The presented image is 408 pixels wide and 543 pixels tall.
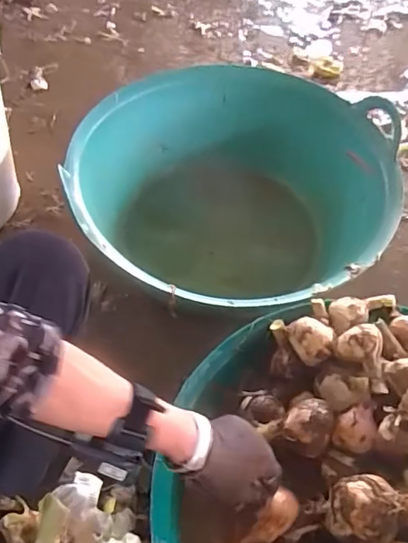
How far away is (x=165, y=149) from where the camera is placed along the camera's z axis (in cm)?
107.9

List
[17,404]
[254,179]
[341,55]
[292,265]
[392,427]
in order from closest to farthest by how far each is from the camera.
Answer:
[17,404], [392,427], [292,265], [254,179], [341,55]

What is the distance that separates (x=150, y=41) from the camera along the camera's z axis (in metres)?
1.374

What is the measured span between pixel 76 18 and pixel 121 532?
1.365m

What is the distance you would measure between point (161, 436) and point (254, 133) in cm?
74.9

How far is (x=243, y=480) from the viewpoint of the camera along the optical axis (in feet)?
1.502

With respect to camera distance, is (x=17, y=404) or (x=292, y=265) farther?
(x=292, y=265)

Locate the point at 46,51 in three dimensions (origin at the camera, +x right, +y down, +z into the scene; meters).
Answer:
(-0.422, -0.569, 1.384)

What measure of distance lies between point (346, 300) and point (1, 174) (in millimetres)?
633

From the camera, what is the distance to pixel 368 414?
23.18 inches

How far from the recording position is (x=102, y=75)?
131.0 centimetres

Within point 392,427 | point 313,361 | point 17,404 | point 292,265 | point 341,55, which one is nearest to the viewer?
point 17,404

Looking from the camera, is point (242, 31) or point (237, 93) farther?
point (242, 31)

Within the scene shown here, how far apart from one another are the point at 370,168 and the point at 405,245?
0.608 feet

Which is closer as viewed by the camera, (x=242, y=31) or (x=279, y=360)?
(x=279, y=360)

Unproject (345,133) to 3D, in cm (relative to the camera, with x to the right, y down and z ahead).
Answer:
(24.0, -23.1, 95.6)

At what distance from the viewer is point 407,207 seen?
1086mm

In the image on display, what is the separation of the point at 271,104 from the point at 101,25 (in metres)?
0.694

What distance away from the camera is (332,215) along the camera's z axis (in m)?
0.963

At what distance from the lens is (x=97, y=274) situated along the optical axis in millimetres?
887

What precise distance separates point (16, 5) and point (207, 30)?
55.9 cm

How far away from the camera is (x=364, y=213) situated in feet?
3.004

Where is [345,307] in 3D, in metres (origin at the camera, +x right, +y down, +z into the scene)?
(0.178, 0.051, 0.673)
